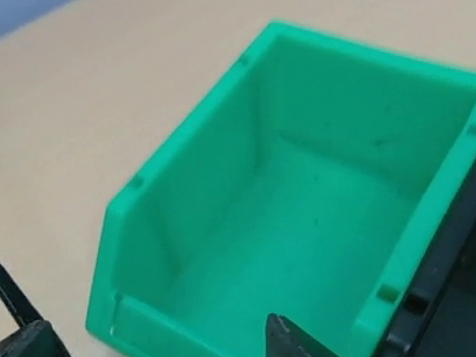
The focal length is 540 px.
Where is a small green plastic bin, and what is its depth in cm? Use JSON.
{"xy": [298, 196], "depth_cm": 31.0}
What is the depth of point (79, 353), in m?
0.283
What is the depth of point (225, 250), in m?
0.298
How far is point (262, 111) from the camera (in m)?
0.292
